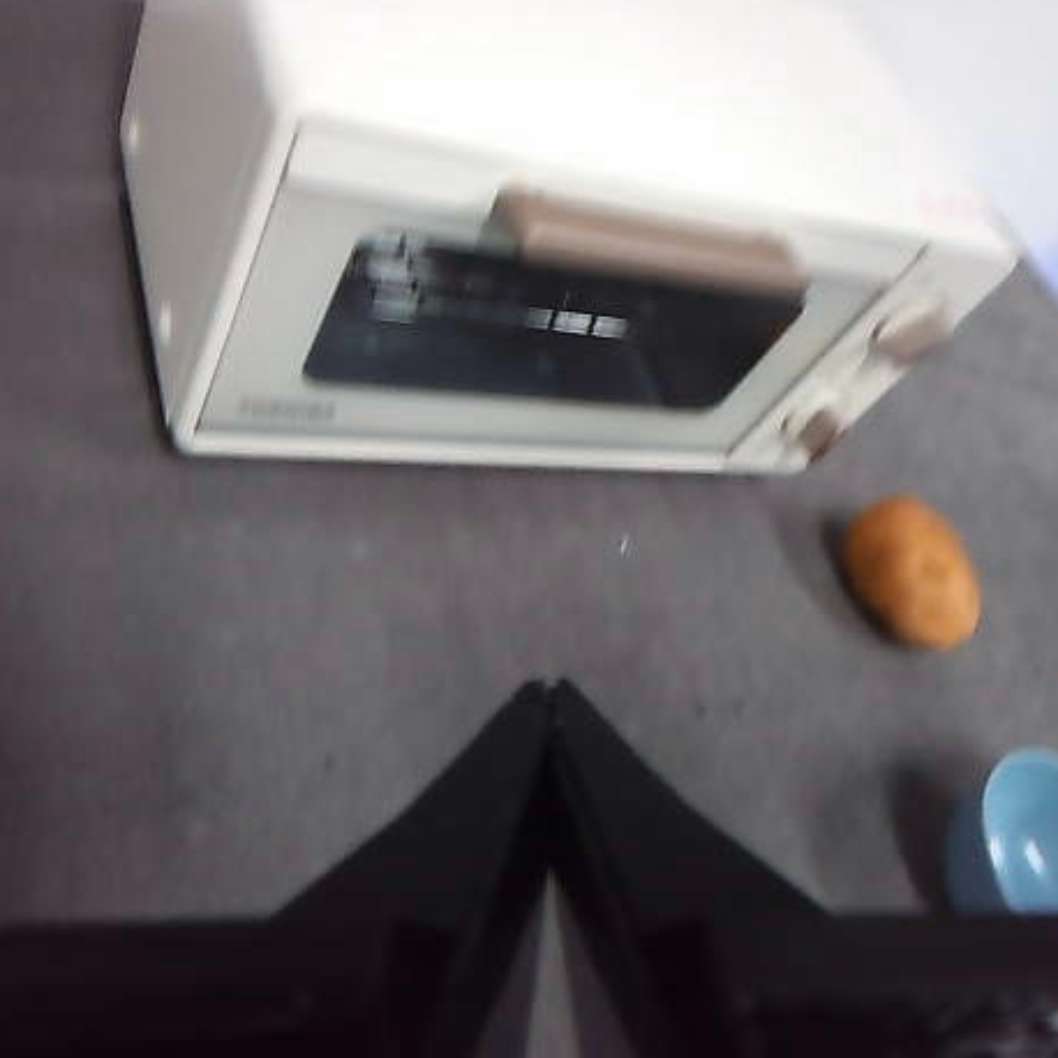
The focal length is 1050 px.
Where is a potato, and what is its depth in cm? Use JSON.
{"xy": [911, 574], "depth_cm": 58.7}
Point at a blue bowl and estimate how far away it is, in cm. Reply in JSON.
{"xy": [1045, 839], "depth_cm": 54.4}
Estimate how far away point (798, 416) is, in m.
0.563
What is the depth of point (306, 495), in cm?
48.4
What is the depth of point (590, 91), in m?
0.398
